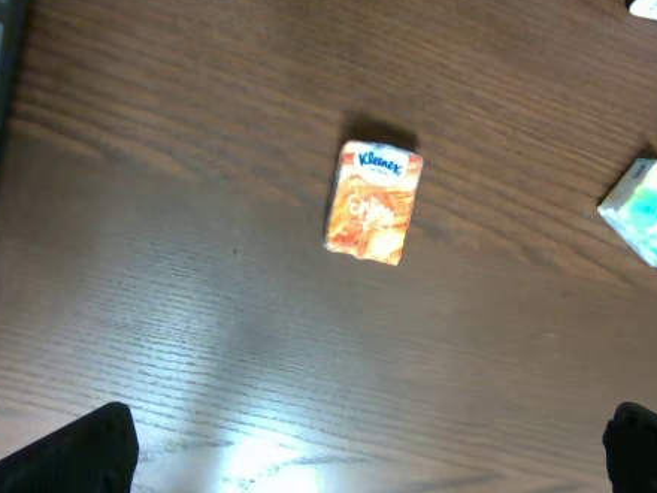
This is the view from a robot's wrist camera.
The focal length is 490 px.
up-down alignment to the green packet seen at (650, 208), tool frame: Down 0.049 metres.
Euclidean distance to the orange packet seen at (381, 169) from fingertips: 0.235 metres.
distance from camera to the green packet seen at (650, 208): 0.355 metres.
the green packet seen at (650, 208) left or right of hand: Right.
